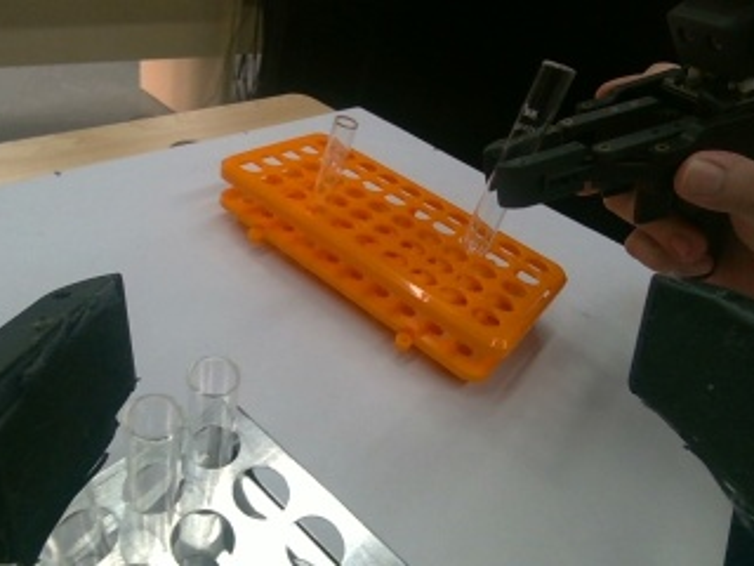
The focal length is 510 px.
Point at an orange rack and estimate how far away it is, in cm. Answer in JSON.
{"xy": [392, 248], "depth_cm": 34.0}
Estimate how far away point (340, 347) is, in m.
0.328
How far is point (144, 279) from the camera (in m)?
0.339
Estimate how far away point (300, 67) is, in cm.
145.9
